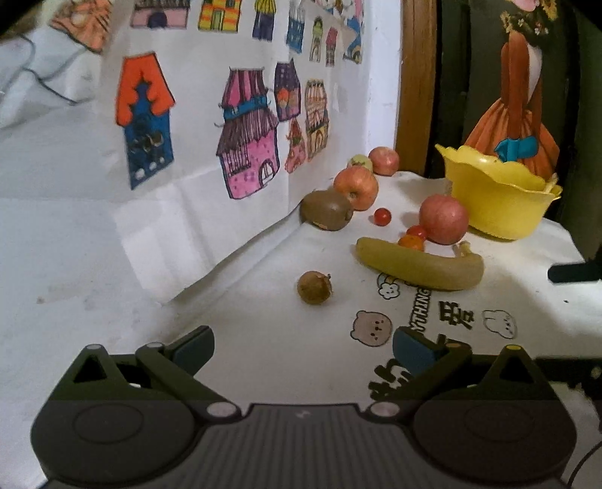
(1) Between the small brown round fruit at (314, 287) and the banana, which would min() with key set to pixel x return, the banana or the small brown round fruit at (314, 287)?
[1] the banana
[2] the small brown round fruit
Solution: 2
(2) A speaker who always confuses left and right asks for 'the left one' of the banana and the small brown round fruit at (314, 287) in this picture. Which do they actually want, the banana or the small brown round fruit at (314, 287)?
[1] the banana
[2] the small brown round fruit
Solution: 1
